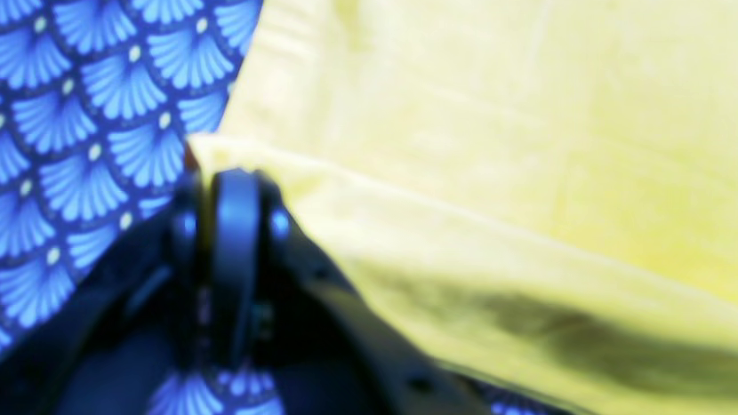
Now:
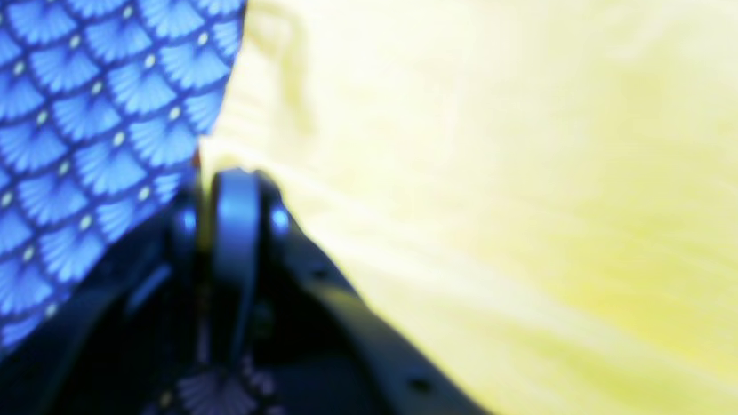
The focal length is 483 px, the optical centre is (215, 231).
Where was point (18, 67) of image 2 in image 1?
[39, 23]
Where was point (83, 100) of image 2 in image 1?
[115, 66]
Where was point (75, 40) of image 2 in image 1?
out of view
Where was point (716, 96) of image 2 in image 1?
out of view
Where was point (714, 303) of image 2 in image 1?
out of view
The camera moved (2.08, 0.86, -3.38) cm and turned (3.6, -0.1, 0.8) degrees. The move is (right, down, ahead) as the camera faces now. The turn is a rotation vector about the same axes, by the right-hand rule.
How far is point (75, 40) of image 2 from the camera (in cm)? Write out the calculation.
In image 1: out of view, so can't triangulate
Depth by eye: about 22.6 cm
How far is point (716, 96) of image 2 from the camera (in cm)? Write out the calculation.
In image 1: out of view, so can't triangulate
Depth by eye: about 22.6 cm
